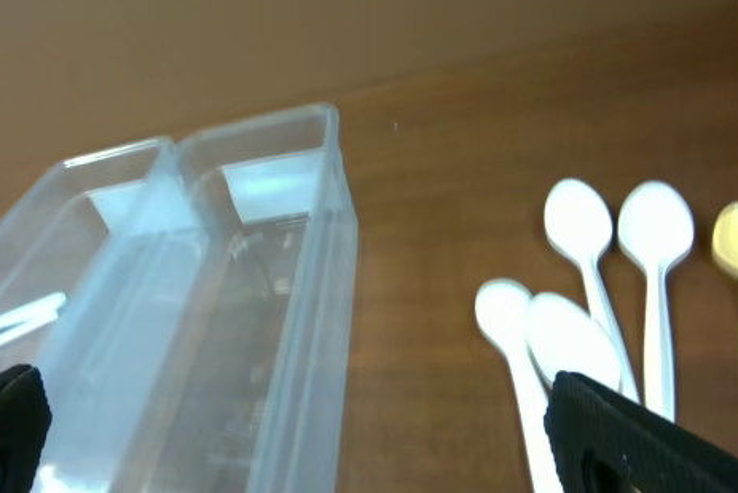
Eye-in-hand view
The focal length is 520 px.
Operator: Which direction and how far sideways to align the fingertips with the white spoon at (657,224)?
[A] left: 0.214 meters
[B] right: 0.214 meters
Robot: B
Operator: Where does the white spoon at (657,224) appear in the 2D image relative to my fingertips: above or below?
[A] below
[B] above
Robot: B
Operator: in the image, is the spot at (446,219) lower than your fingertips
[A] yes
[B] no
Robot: B
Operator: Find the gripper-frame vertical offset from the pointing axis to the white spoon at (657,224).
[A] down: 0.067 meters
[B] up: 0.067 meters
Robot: A
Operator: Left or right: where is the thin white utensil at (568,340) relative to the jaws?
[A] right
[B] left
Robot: A
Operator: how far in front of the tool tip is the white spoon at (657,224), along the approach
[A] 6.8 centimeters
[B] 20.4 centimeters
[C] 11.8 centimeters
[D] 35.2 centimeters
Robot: B
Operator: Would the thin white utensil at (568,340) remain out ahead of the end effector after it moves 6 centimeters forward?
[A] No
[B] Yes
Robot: B
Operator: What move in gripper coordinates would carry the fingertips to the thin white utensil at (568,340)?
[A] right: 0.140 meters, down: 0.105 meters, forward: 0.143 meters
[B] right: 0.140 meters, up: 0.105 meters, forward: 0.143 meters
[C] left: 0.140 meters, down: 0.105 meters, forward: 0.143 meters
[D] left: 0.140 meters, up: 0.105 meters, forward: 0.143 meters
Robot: A
